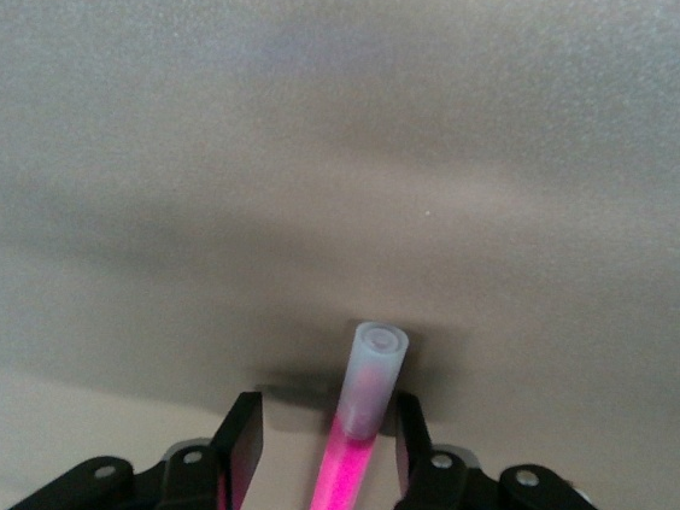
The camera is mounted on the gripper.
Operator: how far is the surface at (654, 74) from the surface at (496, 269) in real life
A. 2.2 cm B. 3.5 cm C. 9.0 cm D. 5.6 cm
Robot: D
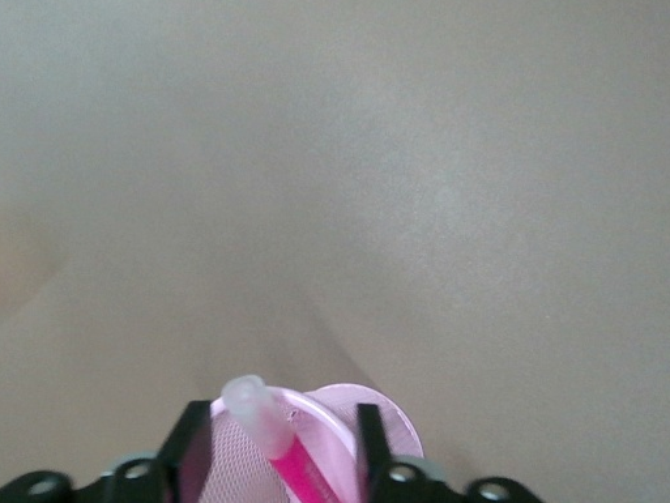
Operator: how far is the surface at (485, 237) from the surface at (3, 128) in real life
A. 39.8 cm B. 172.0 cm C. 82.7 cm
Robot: A
